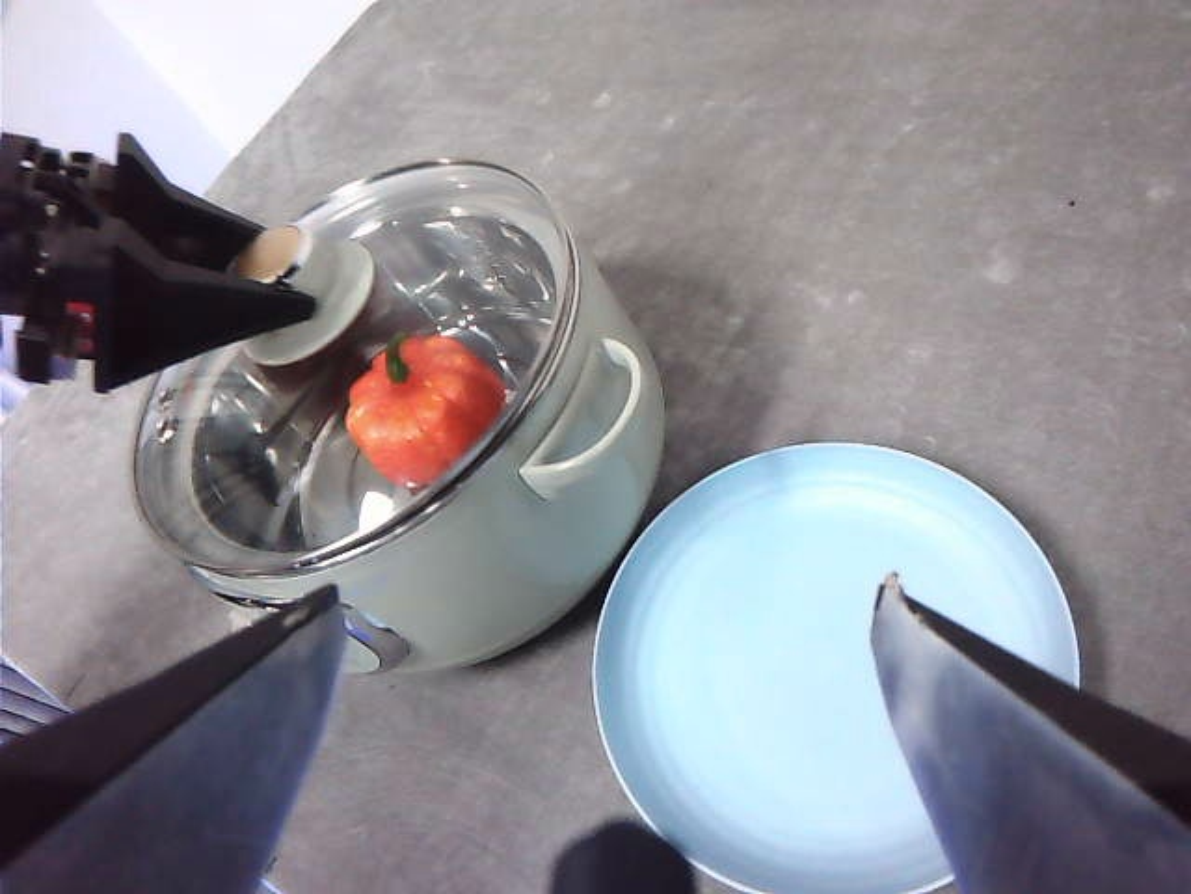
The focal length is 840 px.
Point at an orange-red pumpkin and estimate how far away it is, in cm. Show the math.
Location: (425, 412)
Edges: (368, 459), (473, 353)
Apparent span = √((473 - 368)² + (459 - 353)²) = 149 px
True span ≈ 7.4 cm
Distance from the camera = focal length × true span / apparent span = 840 × 7.4 / 149 = 41.7 cm
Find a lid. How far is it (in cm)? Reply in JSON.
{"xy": [468, 244], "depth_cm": 45.1}
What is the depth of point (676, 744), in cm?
37.2
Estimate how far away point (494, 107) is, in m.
0.73
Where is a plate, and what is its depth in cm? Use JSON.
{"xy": [838, 652], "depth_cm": 36.9}
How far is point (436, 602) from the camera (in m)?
0.36
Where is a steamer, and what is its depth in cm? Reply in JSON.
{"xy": [561, 524], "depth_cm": 36.7}
